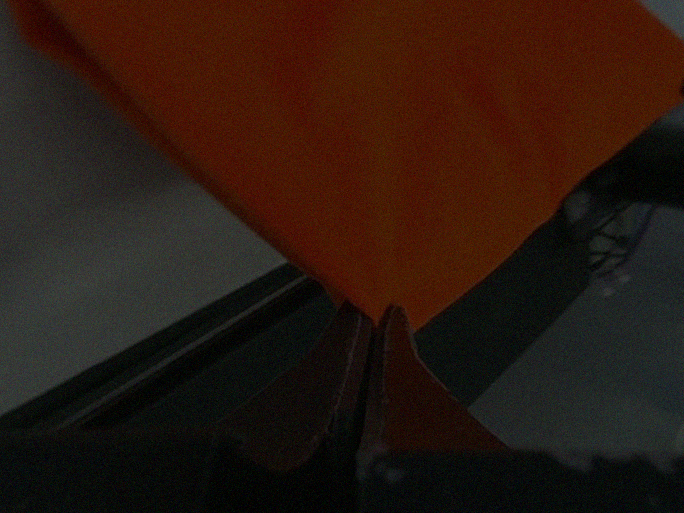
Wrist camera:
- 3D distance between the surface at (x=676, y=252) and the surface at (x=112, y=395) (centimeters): 58.8
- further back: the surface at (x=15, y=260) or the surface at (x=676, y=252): surface at (x=676, y=252)
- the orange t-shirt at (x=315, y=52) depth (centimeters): 21.1
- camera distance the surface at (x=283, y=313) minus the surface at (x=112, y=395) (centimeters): 4.8
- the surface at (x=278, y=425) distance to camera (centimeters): 8.0
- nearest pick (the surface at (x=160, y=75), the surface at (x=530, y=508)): surface at (x=530, y=508)
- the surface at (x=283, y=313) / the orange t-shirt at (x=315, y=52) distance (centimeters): 11.3
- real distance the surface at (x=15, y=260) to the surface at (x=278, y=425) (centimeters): 14.6
